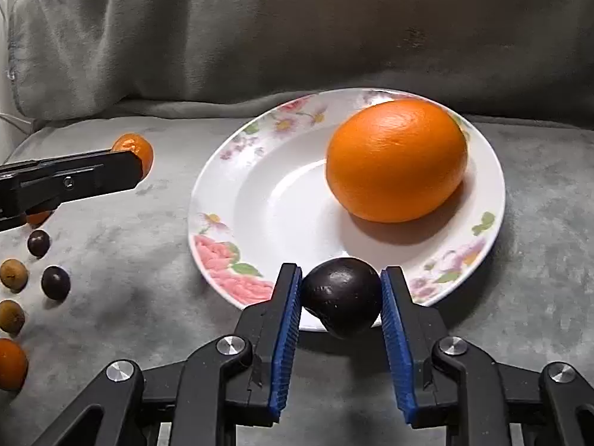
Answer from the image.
Edge to edge, how wide is the large orange @ x=398, y=155 (mm)? Roughly is fine. Tell me briefly. Answer: 73 millimetres
Distance, the small orange fruit @ x=130, y=141 to the white floral plate @ x=262, y=209 (mm)? Roughly is fine. Tell me briefly. Answer: approx 92 millimetres
